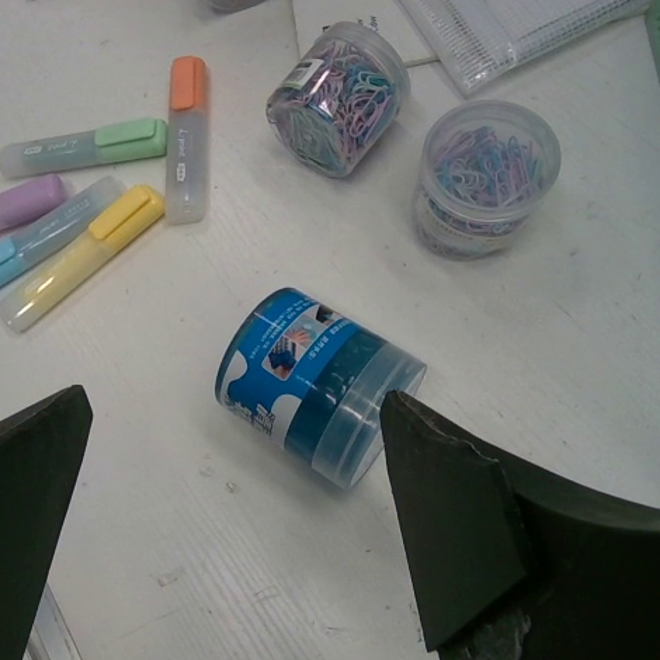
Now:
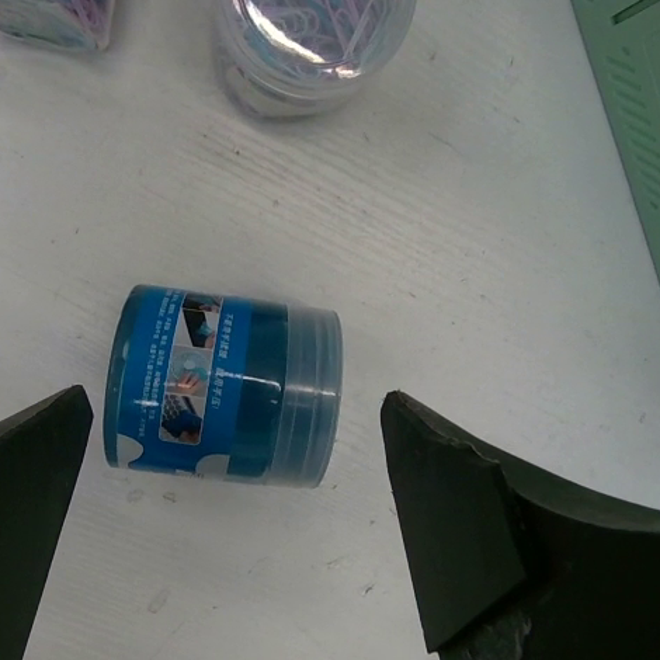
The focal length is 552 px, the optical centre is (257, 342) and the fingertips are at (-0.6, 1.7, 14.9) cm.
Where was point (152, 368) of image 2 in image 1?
[282, 317]
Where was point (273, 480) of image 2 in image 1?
[319, 460]
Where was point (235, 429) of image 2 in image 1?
[313, 382]
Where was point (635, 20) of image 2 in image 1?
out of view
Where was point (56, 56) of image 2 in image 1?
[318, 177]
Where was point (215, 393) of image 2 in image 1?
[315, 349]
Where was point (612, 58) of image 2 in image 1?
out of view
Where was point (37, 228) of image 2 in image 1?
[252, 261]
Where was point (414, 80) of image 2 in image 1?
[554, 263]
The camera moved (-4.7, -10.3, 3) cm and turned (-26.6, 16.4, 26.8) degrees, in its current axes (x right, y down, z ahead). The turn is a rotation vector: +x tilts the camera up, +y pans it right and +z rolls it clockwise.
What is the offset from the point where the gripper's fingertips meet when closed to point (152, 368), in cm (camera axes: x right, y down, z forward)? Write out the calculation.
Same point in image 1: (282, 317)
Lens distortion: small
With the camera's turn undone = (282, 317) rotated by (26.6, -16.4, -26.8) degrees = (32, 67)
Parallax in y = 67 - 368 = -301 px
Pixels from centre = 67 - 342 = -275 px
Depth = (focal length * move down - pixels from centre * move ahead) / parallax = (552 * (-10.3) - (-275) * 3) / (-301) = (-5685.6 - (-825)) / (-301) = -4860.6 / (-301) = 16.1 cm
Right of the camera = (x - centre x) * depth / focal length = (152 - 257) * 16.1 / 552 = -3.1 cm
Down from the camera = (y - centre y) * depth / focal length = (368 - 342) * 16.1 / 552 = 0.8 cm
From the fingertips = (right, down, depth) - fingertips = (-3.1, 0.8, 16.1) - (-0.6, 1.7, 14.9) = (-2.5, -0.9, 1.2) cm
Between the fingers? maybe
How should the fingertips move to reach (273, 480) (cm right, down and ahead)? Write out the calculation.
Same point in image 1: (319, 460)
Lens distortion: small
With the camera's turn undone = (319, 460) rotated by (26.6, -16.4, -26.8) degrees = (149, 203)
Parallax in y = 203 - 480 = -277 px
Pixels from centre = 203 - 342 = -139 px
Depth = (focal length * move down - pixels from centre * move ahead) / parallax = (552 * (-10.3) - (-139) * 3) / (-277) = (-5685.6 - (-417)) / (-277) = -5268.6 / (-277) = 19.0 cm
Right of the camera = (x - centre x) * depth / focal length = (273 - 257) * 19.0 / 552 = 0.6 cm
Down from the camera = (y - centre y) * depth / focal length = (480 - 342) * 19.0 / 552 = 4.8 cm
From the fingertips = (right, down, depth) - fingertips = (0.6, 4.8, 19.0) - (-0.6, 1.7, 14.9) = (1.2, 3.1, 4.1) cm
Between the fingers? no
